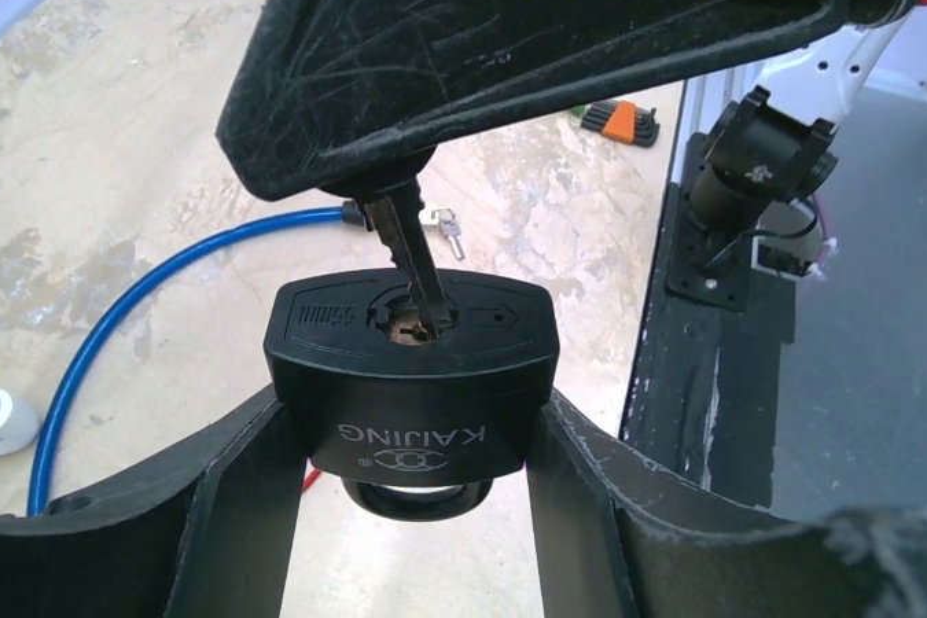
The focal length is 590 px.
Question: Would a 2.9 inches slot accommodate the black padlock widthwise?
[1] No
[2] Yes
Answer: [2]

Question: What's the camera's distance to the black padlock?
[1] 7.9 inches
[2] 4.4 inches
Answer: [2]

